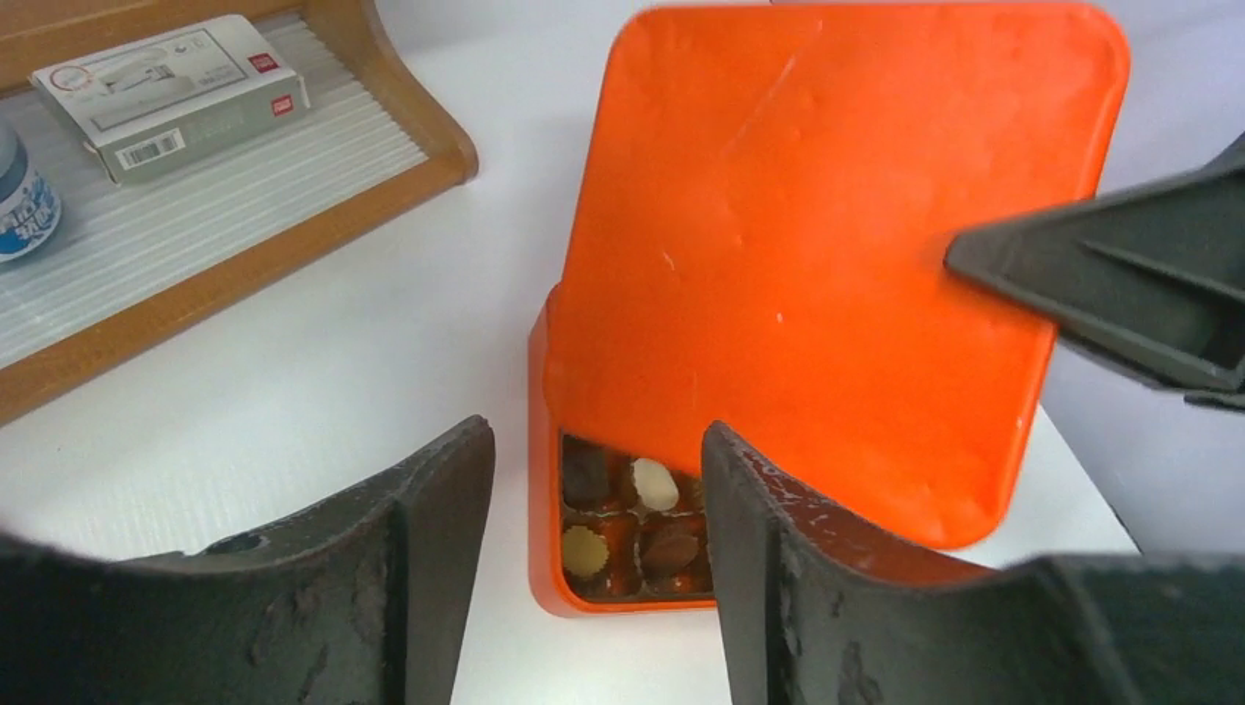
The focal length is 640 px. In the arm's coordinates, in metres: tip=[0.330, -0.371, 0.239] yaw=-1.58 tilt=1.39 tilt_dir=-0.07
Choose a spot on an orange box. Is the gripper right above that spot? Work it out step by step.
Orange box: at (818, 132)
Where the gripper would land: (466, 575)
Offset right in the picture ~ 0.080 m
Offset up in the picture ~ 0.126 m
Picture right, in the arm's axes = (cos(yaw), sin(yaw)) = (cos(-1.58), sin(-1.58)) = (-0.009, -1.000)
Picture up, in the arm's axes = (-sin(yaw), cos(yaw)) = (1.000, -0.009)
Move = offset right * picture right + offset up * picture up = 0.080 * (-0.009, -1.000) + 0.126 * (1.000, -0.009) = (0.125, -0.081) m
Goal = tip + move = (0.330, -0.371) + (0.125, -0.081) = (0.455, -0.452) m
Distance to move = sqrt(0.125**2 + (-0.081)**2) = 0.149 m
Lined up (within 0.02 m)? 0.149 >= 0.02, so no
